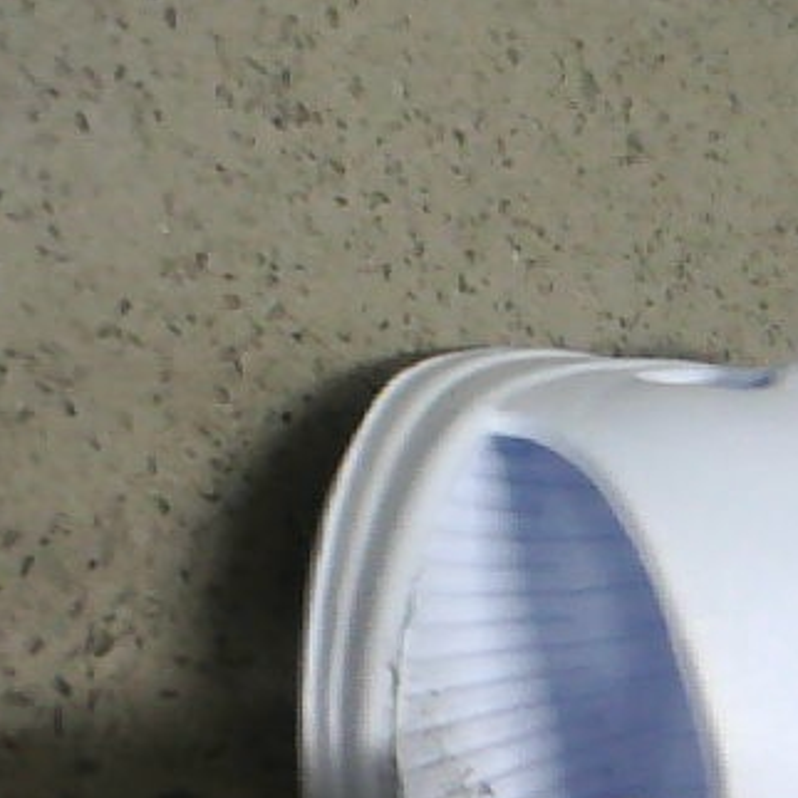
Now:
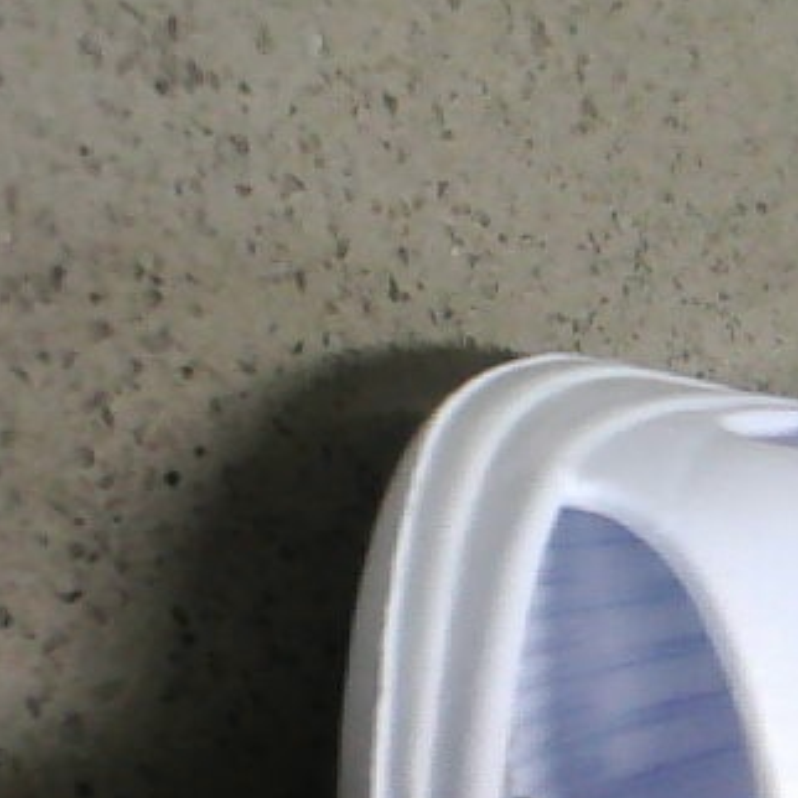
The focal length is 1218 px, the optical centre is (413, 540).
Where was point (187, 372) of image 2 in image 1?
[295, 337]
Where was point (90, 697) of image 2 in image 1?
[221, 573]
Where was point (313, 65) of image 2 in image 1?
[396, 106]
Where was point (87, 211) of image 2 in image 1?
[221, 213]
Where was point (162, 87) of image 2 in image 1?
[278, 122]
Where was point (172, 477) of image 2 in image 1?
[283, 415]
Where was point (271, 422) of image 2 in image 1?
[361, 380]
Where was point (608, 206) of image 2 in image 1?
[652, 225]
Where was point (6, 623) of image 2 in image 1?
[160, 511]
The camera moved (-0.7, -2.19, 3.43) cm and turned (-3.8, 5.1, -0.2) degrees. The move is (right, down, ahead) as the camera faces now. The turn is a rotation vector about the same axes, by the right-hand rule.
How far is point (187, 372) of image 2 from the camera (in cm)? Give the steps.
Match in image 1: (295, 337)
Lens distortion: small
Corrected for the turn = (295, 337) rotated by (3.8, -5.1, 0.2) degrees = (183, 249)
Parallax in y = 249 - 372 = -123 px
Pixels from centre = 249 - 540 = -291 px
Depth = (focal length * move down - pixels from centre * move ahead) / parallax = (1218 * (-2.19) - (-291) * 3.43) / (-123) = (-2667.42 - (-998.13)) / (-123) = -1669.29 / (-123) = 13.6 cm
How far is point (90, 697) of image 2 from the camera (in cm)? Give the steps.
Match in image 1: (221, 573)
Lens distortion: small
Corrected for the turn = (221, 573) rotated by (3.8, -5.1, 0.2) degrees = (108, 491)
Parallax in y = 491 - 697 = -206 px
Pixels from centre = 491 - 540 = -49 px
Depth = (focal length * move down - pixels from centre * move ahead) / parallax = (1218 * (-2.19) - (-49) * 3.43) / (-206) = (-2667.42 - (-168.07)) / (-206) = -2499.35 / (-206) = 12.1 cm
